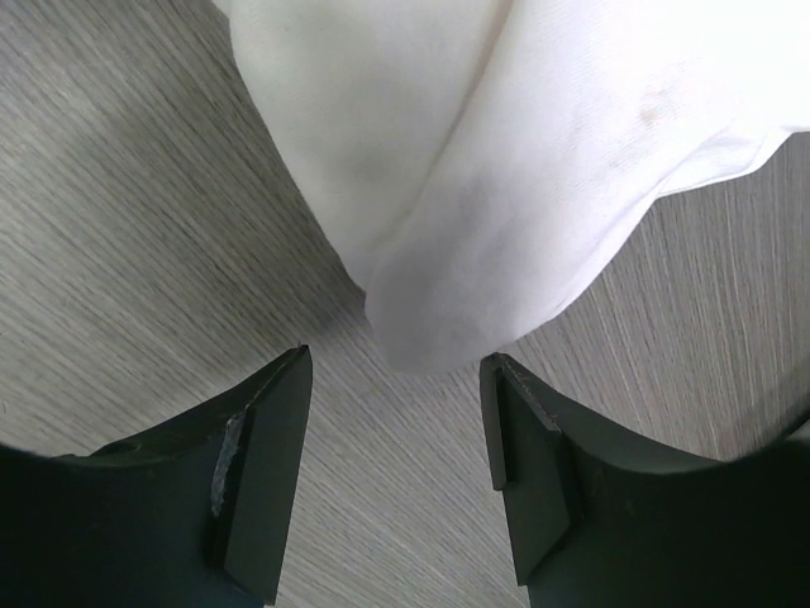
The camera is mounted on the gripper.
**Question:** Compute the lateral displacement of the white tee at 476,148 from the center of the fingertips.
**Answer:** 1.7 cm right

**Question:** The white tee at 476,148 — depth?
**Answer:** 10.0 cm

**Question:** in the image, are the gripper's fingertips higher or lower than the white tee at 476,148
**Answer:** lower

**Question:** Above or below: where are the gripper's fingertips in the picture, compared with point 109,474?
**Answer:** above

